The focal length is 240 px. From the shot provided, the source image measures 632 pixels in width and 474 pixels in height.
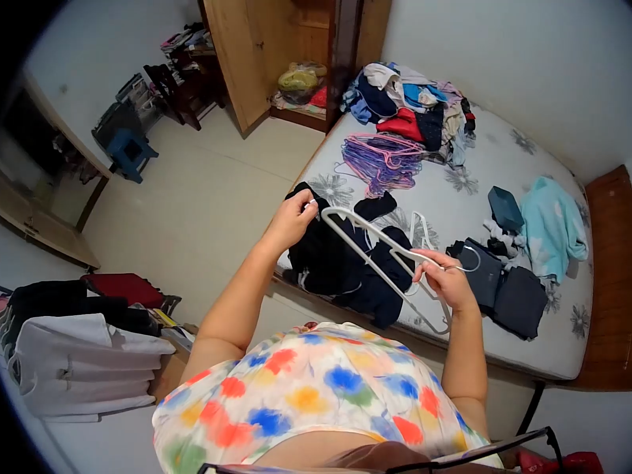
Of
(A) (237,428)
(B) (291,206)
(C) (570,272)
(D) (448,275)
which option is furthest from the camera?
(C) (570,272)

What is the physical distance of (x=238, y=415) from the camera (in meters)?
0.18

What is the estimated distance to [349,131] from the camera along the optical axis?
1286mm

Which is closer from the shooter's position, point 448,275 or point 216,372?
point 216,372

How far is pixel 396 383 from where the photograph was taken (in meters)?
0.26

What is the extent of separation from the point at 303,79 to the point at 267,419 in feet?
6.76

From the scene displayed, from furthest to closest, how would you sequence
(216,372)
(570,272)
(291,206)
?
(570,272) > (291,206) > (216,372)

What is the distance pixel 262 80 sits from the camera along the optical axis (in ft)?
5.00

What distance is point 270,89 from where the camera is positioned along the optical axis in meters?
1.74

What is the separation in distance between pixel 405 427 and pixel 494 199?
1311 mm

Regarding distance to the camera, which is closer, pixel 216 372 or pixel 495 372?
pixel 216 372

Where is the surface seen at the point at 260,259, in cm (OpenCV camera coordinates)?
(-9.4, 3.7, 40.4)

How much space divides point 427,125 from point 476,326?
3.543 feet

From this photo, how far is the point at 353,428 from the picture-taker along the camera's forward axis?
18.7 cm

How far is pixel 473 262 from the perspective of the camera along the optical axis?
2.907 ft

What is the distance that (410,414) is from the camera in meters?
0.21

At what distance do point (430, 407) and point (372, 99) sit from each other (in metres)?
1.37

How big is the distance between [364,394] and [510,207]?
1336 millimetres

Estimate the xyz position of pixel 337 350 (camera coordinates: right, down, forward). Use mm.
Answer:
(27, 157, 309)

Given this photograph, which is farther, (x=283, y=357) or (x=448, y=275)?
(x=448, y=275)

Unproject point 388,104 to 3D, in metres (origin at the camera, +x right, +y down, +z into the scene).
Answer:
(0.374, -0.728, 1.135)

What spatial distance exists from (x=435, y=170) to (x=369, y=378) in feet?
3.99

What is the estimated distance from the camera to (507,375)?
939 mm
